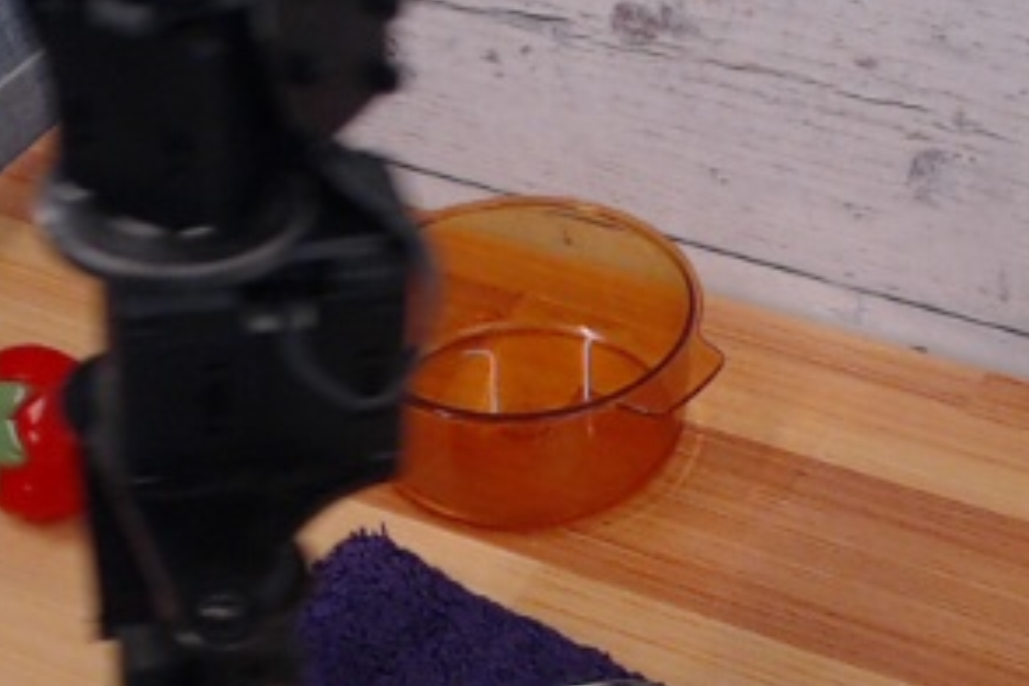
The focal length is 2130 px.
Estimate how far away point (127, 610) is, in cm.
40.8
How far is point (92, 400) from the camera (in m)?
0.379
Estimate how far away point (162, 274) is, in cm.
30.7
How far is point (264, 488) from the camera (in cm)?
34.1
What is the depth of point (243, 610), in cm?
31.8
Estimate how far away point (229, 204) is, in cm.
30.7
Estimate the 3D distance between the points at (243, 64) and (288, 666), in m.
0.093
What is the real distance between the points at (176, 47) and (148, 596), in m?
0.140
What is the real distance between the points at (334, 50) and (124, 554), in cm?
12.6
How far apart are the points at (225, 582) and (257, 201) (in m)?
0.057
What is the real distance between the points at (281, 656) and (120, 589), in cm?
8.2
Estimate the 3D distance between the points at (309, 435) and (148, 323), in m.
0.034
